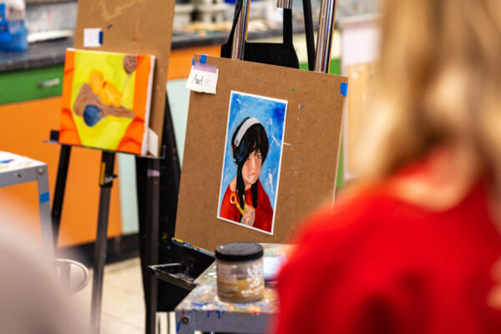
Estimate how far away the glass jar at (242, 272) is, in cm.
259.1
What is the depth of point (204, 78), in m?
3.046
